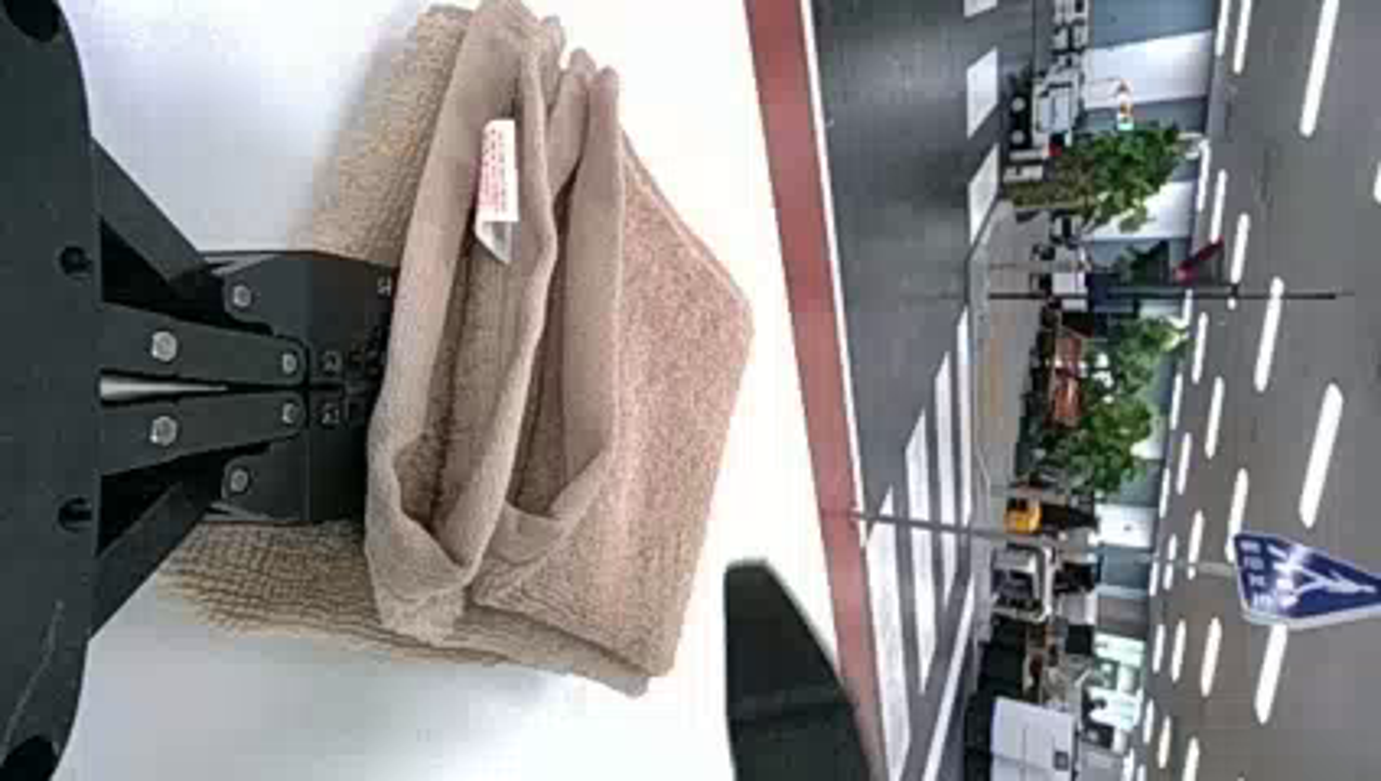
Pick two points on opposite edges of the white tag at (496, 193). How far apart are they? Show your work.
Physical span ≈ 4.3 cm
Endpoints: (496, 122), (496, 258)
Apparent span = 258 − 122 = 136 px
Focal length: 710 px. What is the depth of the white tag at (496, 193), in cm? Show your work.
Depth = focal length × physical span ÷ apparent span = 710 × 4.3 ÷ 136 = 22.4 cm
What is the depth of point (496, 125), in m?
0.221
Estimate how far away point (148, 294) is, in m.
0.152
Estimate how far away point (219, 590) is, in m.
0.199
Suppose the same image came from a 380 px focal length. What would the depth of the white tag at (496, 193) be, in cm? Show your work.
Depth = focal length × physical span ÷ apparent span = 380 × 4.3 ÷ 136 = 12.0 cm
